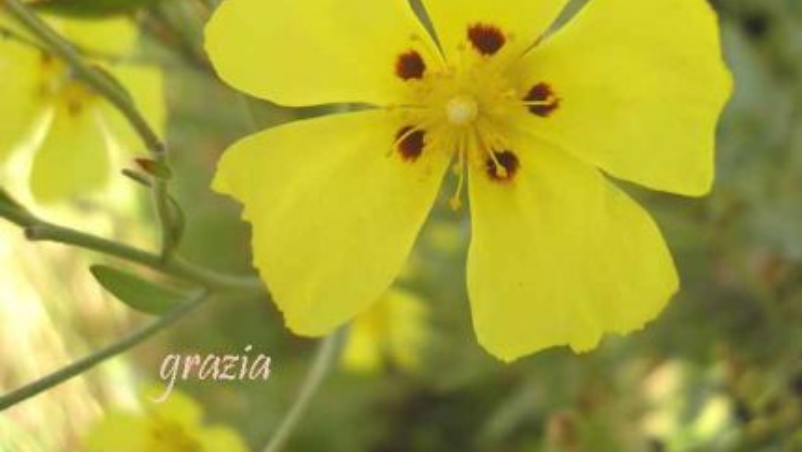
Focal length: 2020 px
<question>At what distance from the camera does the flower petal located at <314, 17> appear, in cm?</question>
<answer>12</answer>
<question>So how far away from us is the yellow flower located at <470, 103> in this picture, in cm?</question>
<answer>13</answer>
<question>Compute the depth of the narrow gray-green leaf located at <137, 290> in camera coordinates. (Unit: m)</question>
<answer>0.12</answer>
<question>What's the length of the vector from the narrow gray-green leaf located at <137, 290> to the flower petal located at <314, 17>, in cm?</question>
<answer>2</answer>
